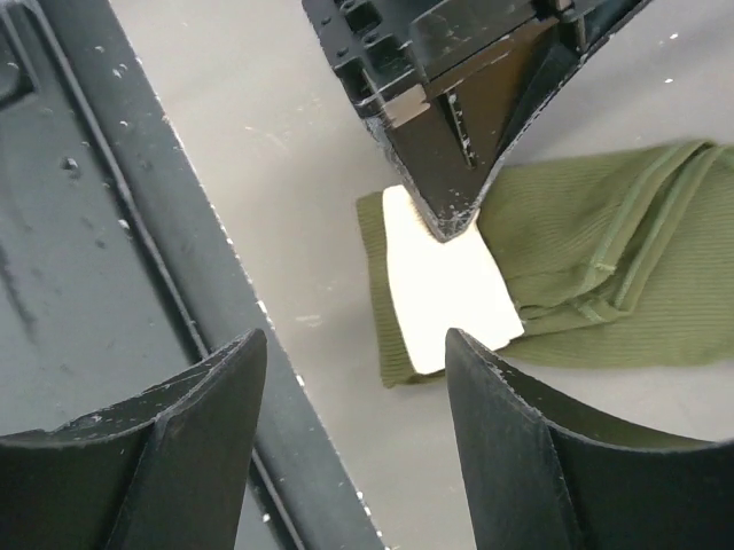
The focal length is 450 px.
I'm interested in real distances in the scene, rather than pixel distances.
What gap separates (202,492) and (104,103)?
0.692 ft

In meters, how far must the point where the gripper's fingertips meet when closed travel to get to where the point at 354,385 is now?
0.059

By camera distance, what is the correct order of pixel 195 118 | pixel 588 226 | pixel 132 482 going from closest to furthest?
pixel 132 482 < pixel 588 226 < pixel 195 118

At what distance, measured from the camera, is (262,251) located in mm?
207

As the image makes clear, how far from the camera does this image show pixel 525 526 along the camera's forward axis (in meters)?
0.078

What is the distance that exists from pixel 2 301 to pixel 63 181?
0.204 feet

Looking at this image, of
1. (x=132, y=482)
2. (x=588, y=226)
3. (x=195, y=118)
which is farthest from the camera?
(x=195, y=118)

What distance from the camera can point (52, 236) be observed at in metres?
0.209

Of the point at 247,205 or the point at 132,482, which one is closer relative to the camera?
the point at 132,482

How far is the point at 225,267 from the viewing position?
0.212 m

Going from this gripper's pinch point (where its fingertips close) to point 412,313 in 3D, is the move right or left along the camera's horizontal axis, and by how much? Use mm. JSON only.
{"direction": "right", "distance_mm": 23}

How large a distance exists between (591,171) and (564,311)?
0.215ft

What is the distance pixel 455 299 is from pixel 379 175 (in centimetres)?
6.7

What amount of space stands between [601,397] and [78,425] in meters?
0.195

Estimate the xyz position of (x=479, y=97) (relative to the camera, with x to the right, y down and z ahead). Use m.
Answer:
(0.035, -0.056, 0.137)

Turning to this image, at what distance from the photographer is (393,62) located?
0.330 ft

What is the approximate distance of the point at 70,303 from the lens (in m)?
0.206

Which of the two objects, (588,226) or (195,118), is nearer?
(588,226)

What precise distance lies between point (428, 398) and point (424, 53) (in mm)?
143

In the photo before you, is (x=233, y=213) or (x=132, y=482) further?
(x=233, y=213)

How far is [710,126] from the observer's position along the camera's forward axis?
20.0 centimetres

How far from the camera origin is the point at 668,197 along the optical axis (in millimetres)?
192

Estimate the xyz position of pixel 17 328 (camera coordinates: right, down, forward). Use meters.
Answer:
(-0.161, 0.023, 0.204)

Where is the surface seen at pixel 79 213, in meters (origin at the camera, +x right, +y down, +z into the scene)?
(-0.136, -0.031, 0.210)

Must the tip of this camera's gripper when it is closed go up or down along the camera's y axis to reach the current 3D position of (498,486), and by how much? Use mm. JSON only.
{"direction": "down", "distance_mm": 24}

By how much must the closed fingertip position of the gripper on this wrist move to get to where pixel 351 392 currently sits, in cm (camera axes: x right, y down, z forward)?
(-0.3, 3.1, 5.2)

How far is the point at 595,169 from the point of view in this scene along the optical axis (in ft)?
0.663
